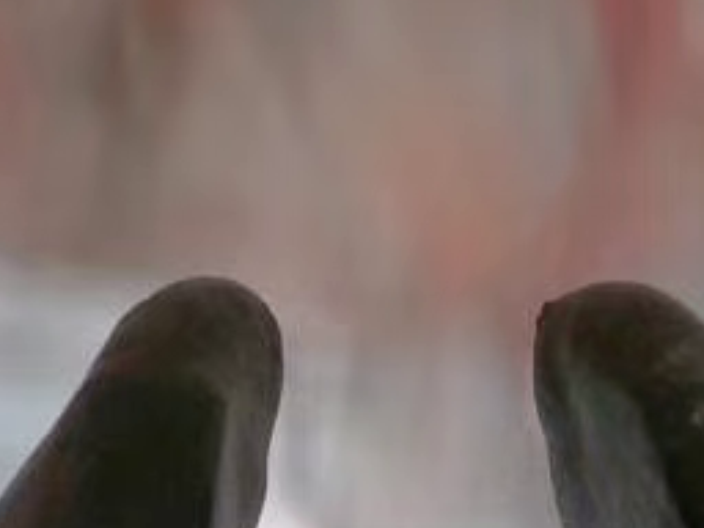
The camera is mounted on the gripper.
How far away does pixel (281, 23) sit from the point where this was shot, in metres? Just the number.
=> 0.270
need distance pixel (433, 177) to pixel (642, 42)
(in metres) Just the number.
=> 0.086
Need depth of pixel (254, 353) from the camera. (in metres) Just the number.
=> 0.091
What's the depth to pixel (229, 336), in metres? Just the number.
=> 0.089
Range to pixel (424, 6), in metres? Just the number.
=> 0.259
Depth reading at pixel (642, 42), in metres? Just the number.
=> 0.264
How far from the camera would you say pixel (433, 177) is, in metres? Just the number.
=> 0.333
